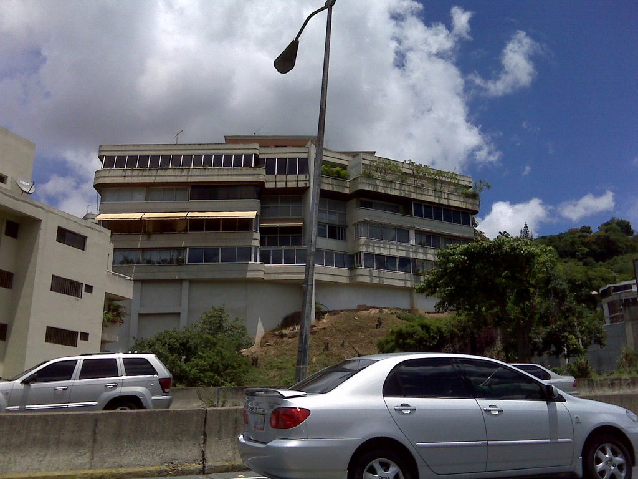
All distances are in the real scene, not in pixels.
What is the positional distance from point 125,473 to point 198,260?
4240cm

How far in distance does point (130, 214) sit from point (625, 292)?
5253cm

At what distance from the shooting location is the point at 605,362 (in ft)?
139

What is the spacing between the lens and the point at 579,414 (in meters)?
6.92

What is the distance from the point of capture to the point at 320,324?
48.7 m

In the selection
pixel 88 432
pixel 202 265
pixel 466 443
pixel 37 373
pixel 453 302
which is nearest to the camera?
pixel 466 443

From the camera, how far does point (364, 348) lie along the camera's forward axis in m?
46.1

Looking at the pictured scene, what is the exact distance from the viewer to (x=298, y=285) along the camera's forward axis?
51.7m

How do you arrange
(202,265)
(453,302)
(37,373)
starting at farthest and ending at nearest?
(202,265) → (453,302) → (37,373)

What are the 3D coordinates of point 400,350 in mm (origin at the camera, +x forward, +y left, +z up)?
(42719, -5901, -8011)

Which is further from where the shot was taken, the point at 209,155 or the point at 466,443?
the point at 209,155

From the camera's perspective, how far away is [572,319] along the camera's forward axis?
43.1 m

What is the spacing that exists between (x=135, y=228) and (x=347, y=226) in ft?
60.9

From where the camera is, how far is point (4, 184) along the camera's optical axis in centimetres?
3134

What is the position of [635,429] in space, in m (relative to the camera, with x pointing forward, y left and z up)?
(7.11, -3.79, -2.27)

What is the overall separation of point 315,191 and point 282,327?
38027mm

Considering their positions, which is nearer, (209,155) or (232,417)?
(232,417)

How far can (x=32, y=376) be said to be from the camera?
41.3 ft

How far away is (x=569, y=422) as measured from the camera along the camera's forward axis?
681cm

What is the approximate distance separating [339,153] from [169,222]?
1794 cm

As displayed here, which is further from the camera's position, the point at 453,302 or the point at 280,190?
the point at 280,190

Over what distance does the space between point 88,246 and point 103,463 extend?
29158 millimetres

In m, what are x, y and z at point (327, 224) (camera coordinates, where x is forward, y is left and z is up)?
(53.03, -0.75, 1.36)
